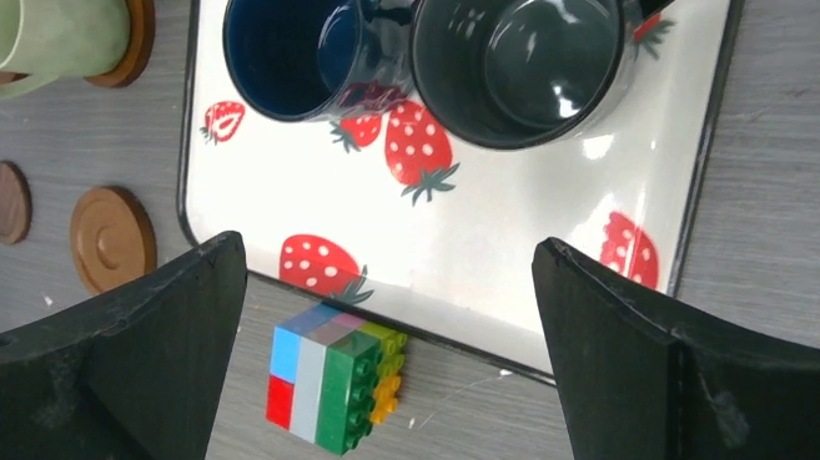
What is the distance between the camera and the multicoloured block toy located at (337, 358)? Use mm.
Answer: Approx. 308mm
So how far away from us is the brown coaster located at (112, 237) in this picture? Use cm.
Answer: Approx. 48.4cm
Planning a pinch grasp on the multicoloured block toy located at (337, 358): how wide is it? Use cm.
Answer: Approx. 9.0cm
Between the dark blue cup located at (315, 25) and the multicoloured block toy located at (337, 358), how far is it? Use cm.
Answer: Approx. 20.2cm
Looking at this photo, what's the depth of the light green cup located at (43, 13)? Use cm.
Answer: Approx. 38.0cm
